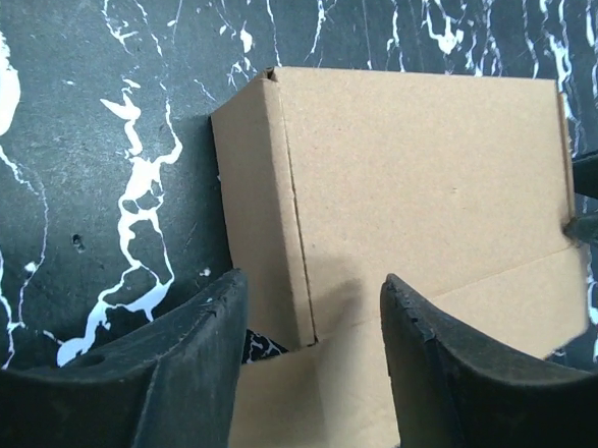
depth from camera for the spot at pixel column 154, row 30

17.4 cm

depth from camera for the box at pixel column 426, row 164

17.5 cm

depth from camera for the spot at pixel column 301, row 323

14.3 cm

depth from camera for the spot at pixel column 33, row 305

15.2 cm

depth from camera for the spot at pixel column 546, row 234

21.9 cm

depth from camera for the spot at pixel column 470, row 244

18.8 cm

